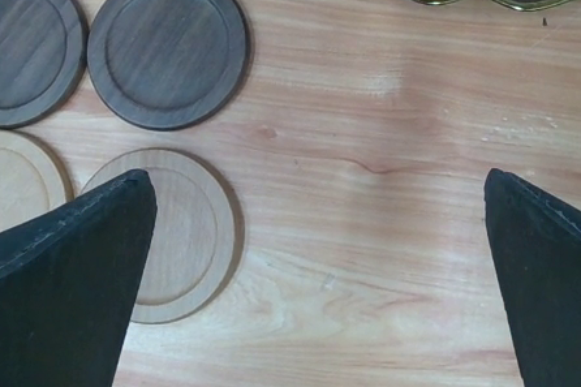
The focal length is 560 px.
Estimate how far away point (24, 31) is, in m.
0.310
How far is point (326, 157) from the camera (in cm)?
29.4
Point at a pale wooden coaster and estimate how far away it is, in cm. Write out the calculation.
Position in the image: (193, 248)
Edge pixels: (140, 150), (199, 307)
Size in the image = √((199 - 140)² + (307 - 150)²) = 168 px
Physical size ≈ 8.7 cm
Distance = focal length × physical size / size in the image = 560 × 8.7 / 168 = 29.0 cm
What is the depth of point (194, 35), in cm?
30.2
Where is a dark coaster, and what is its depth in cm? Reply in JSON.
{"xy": [13, 29], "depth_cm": 31.1}
